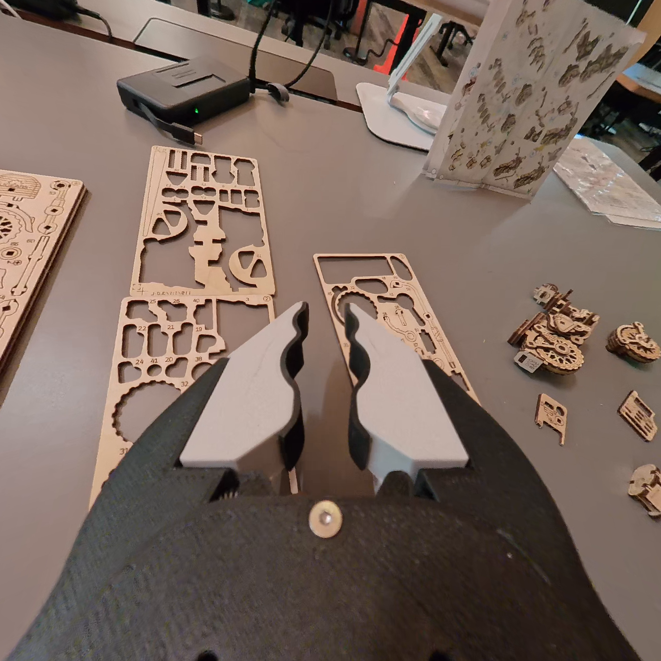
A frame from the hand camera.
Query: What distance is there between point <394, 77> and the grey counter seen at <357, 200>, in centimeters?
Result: 24.9
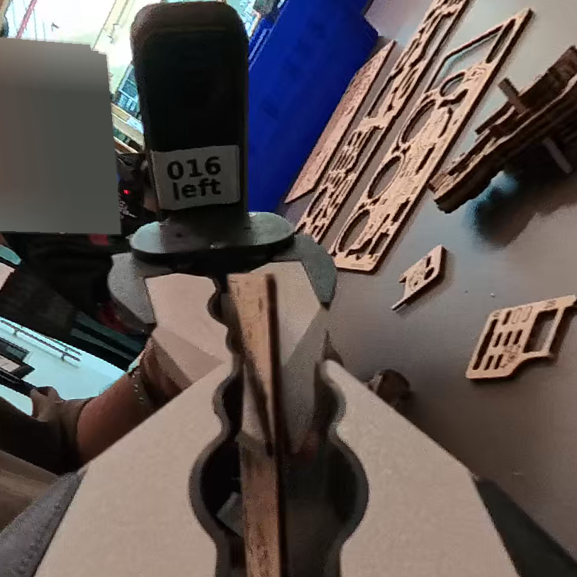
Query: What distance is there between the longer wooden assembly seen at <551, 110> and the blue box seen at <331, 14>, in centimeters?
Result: 52.7
